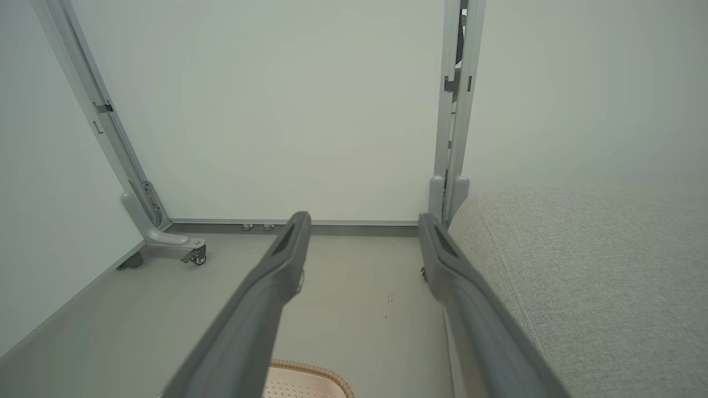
Given the seat at column 582, row 265 and pixel column 500, row 73, the farther one from the lens is pixel column 500, row 73.
Depth-wise, of pixel column 81, row 89 and pixel column 554, row 312, the nearer is pixel column 554, row 312.
The z-distance from the camera to pixel column 73, row 52 is six hundred seventy-six millimetres.
Seen from the camera, of pixel column 510, row 192 and pixel column 335, row 80 the further one is pixel column 335, row 80.
In camera coordinates, pixel column 296, row 79 has a depth of seven hundred three millimetres.
